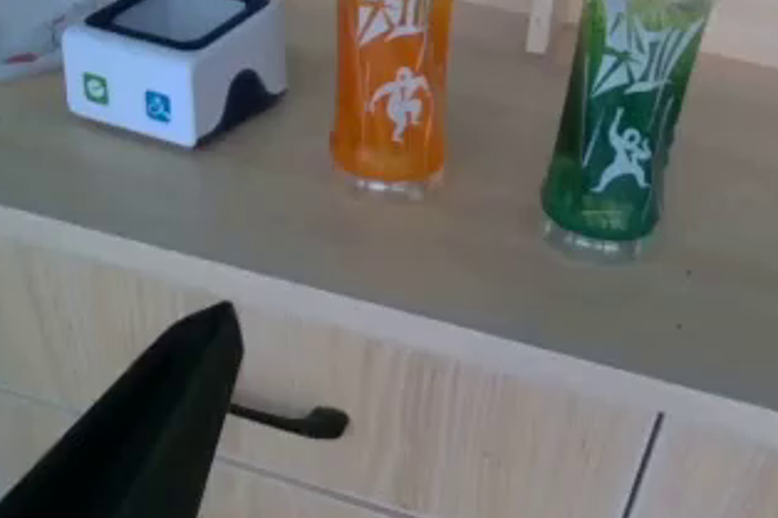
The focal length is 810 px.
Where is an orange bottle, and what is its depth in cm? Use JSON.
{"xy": [400, 13], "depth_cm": 40.9}
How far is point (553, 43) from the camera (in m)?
0.723
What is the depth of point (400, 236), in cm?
47.3
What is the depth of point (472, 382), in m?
0.404
